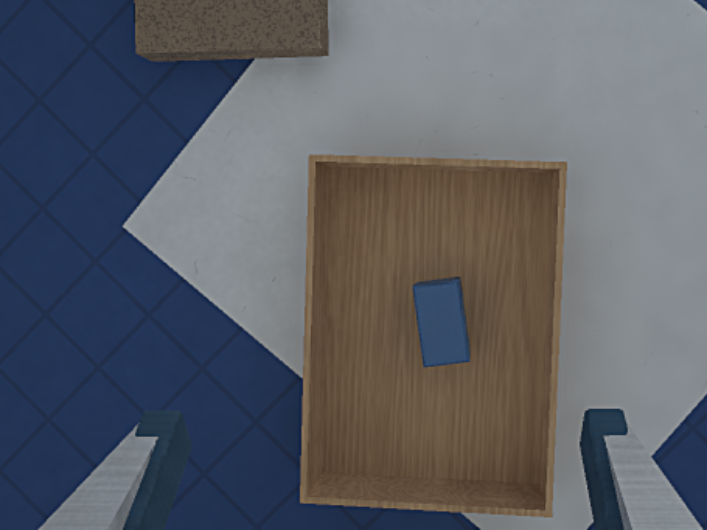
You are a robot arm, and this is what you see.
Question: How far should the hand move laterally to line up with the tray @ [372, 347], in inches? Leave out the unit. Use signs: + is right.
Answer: -1.3

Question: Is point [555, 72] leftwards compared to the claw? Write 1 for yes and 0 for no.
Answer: 0

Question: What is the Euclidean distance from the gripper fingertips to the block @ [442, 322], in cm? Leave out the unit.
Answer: 29.6

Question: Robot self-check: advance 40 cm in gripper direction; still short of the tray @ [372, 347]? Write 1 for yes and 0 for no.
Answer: 0

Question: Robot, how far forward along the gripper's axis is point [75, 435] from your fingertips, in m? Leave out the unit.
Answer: 0.227

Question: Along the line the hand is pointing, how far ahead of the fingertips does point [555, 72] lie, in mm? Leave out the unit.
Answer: 335

